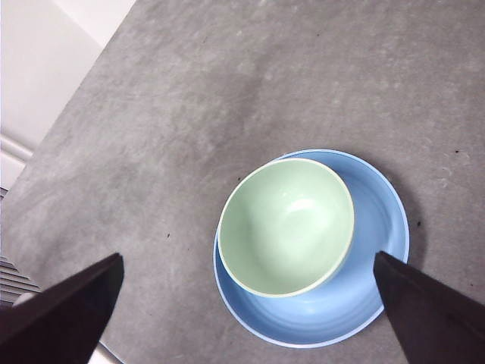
Q: Which way should the blue plate @ column 322, row 316 slide to get farther from the centre of the photo, right or left?
[A] right
[B] left
A: A
Q: Reading the photo left to right like a line of English text, do you come to the blue plate @ column 322, row 316 before or after the photo's centre?
[A] before
[B] after
A: B
